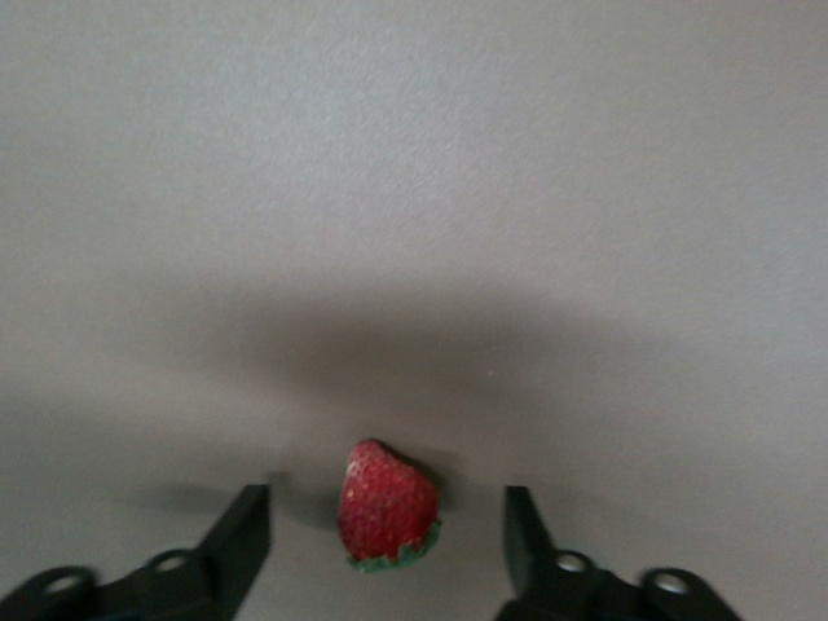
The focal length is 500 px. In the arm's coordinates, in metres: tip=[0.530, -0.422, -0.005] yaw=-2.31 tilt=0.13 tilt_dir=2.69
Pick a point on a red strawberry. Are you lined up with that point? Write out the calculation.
Red strawberry: at (390, 524)
Where the gripper would land: (386, 505)
Offset right in the image ≈ 0.002 m
Offset up in the image ≈ 0.006 m (as if seen from straight overhead; perspective puts the point's pixel below the landing spot)
Image right, in the arm's axes = (cos(yaw), sin(yaw)) = (cos(-2.31), sin(-2.31)) = (-0.674, -0.739)
Image up, in the arm's axes = (-sin(yaw), cos(yaw)) = (0.739, -0.674)
Move = offset right × image right + offset up × image up = 0.002 × (-0.674, -0.739) + 0.006 × (0.739, -0.674) = (0.003, -0.006) m
Goal = tip + move = (0.530, -0.422) + (0.003, -0.006) = (0.533, -0.428) m
Distance to move = √(0.003² + (-0.006)²) = 0.007 m
Lined up (within 0.02 m)? 0.007 < 0.02, so yes
